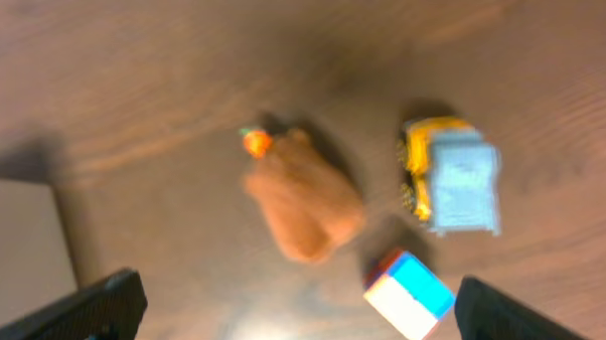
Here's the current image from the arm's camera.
With respect to the multicoloured cube @ (409, 295), the fingertips show up on the left side of the frame.
The brown plush toy @ (305, 195) is the target; the vertical direction the multicoloured cube @ (409, 295) needs to travel in the image is up.
The horizontal direction the brown plush toy @ (305, 195) must move in the image to reach the multicoloured cube @ (409, 295) is right.
